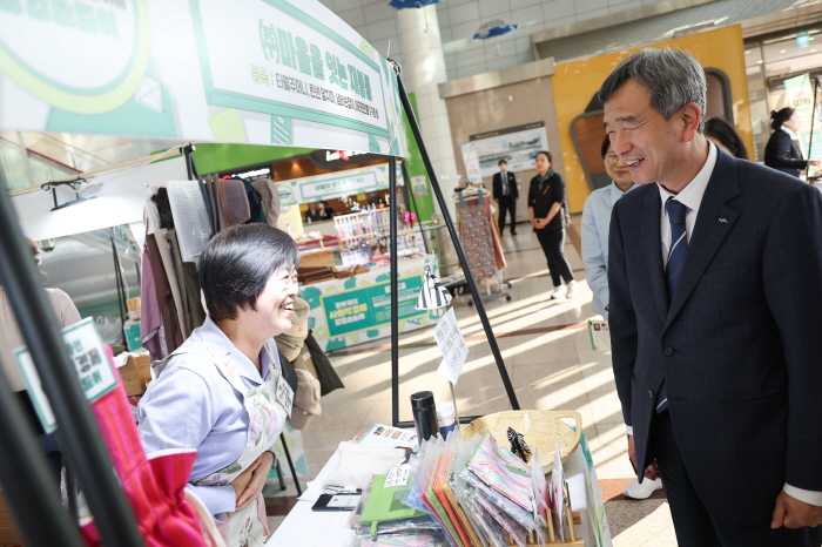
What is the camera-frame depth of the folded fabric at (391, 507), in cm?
130.0
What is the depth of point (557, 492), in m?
1.280
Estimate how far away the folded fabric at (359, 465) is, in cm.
174.3
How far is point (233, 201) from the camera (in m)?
2.955
